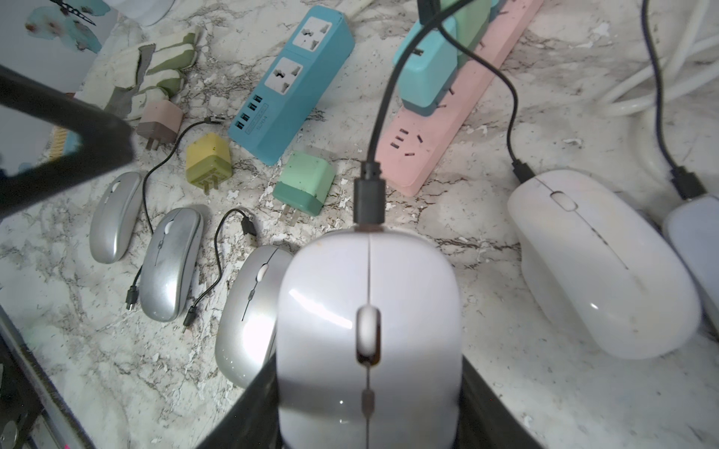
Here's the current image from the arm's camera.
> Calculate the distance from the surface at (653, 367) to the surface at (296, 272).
203mm.
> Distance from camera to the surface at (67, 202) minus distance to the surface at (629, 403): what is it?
243mm.
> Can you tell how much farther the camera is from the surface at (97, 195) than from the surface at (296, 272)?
289mm.
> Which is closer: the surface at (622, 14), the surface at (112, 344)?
The surface at (622, 14).
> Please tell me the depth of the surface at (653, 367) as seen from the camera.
139mm.
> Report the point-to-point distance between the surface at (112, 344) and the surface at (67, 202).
250mm.
